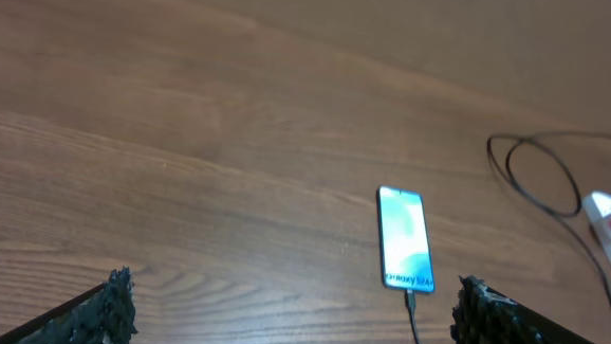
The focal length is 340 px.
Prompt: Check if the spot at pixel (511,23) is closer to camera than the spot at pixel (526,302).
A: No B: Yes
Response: A

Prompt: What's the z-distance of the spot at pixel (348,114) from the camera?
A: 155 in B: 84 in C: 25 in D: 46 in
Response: C

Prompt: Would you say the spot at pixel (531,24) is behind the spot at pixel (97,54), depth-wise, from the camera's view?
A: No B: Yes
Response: B

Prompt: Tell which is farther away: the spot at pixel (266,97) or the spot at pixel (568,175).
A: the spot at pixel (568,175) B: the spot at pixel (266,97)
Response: A

